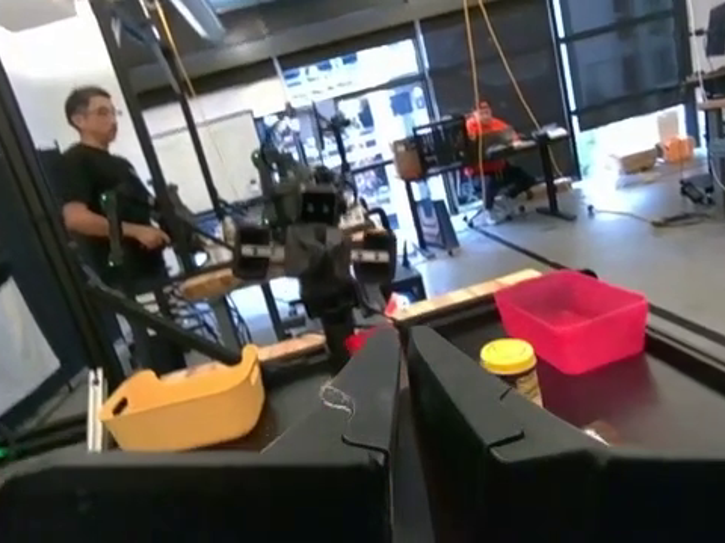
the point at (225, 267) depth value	184 cm
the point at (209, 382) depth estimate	76 cm
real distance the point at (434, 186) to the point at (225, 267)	301 cm
